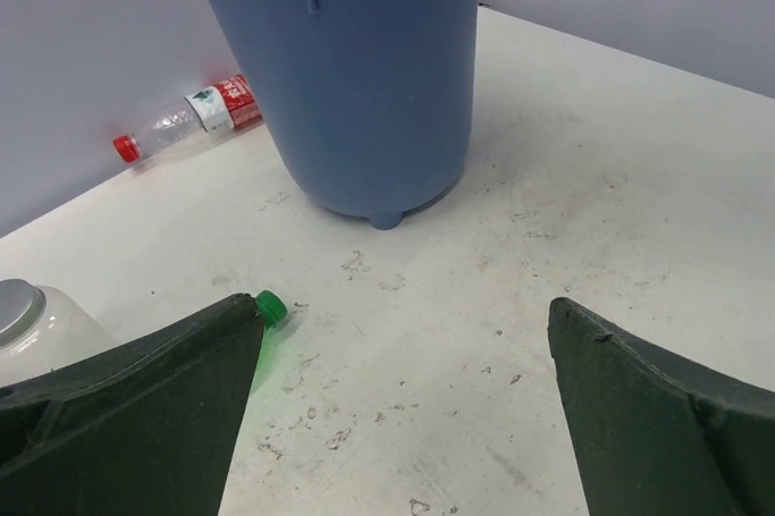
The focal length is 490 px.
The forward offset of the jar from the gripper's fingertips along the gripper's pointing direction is 79 millimeters.
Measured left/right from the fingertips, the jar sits 261 millimeters left.
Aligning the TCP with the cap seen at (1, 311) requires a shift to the left.
